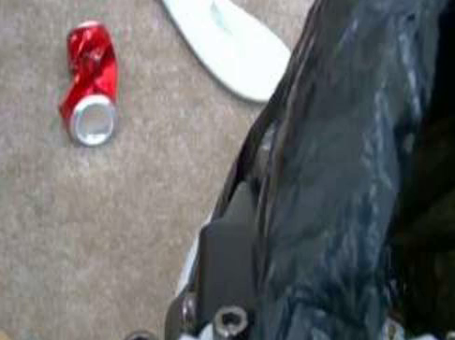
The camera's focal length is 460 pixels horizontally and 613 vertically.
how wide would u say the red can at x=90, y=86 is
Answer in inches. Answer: 2.2 inches
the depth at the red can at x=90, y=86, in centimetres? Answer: 53.8 centimetres
